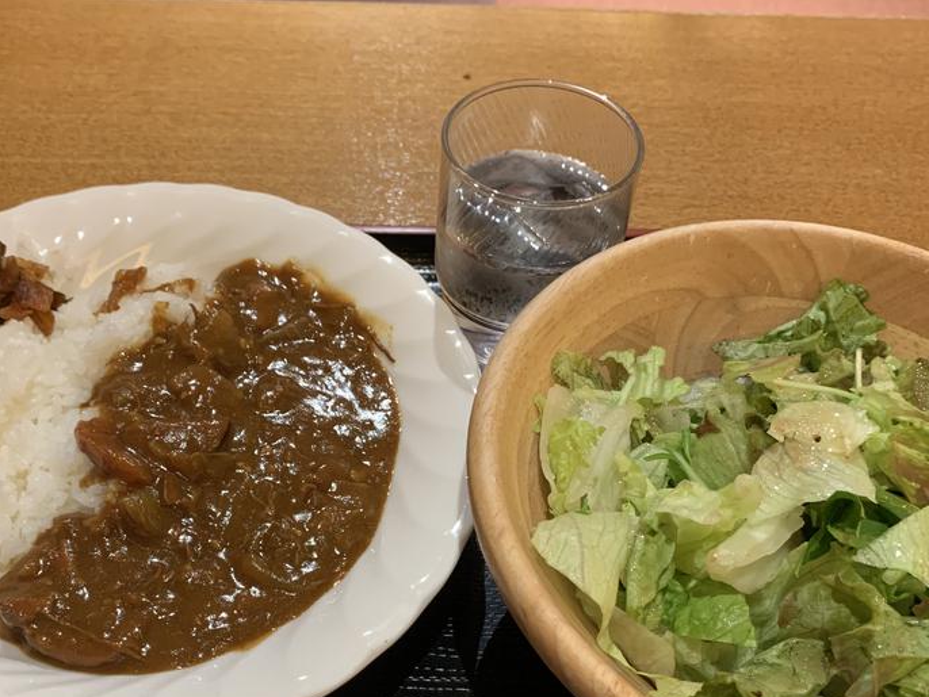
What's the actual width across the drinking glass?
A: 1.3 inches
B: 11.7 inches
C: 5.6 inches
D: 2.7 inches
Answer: D
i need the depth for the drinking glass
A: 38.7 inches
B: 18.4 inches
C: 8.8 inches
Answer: B
